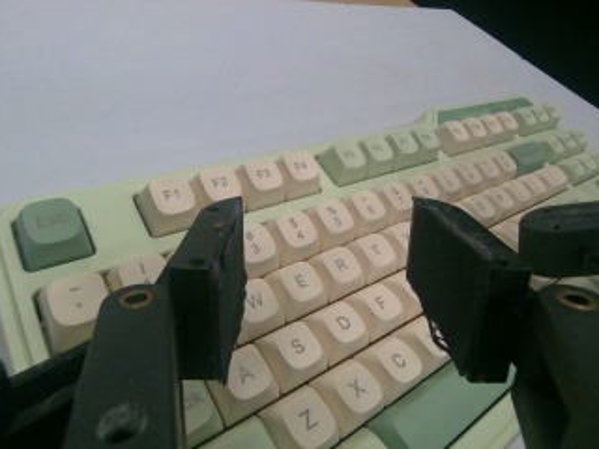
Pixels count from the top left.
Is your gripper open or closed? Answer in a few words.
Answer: It is open.
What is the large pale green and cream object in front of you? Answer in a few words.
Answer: A computer keyboard.
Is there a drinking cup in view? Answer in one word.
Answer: No
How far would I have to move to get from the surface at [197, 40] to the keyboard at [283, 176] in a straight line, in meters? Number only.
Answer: 0.187
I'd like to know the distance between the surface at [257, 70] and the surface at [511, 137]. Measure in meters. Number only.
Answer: 0.179
